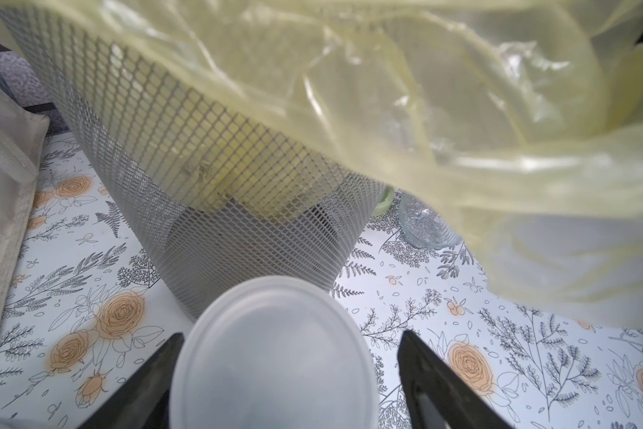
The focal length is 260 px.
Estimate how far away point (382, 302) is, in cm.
27.8
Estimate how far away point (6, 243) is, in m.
0.264
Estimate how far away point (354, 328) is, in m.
0.082
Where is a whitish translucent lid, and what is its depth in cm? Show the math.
Position in the image: (273, 366)
Edges: (180, 352), (369, 352)
Size in pixels = 369 - 180 = 189 px
True size: about 5.4 cm
Depth = focal length * true size / size in pixels = 260 * 5.4 / 189 = 7.4 cm
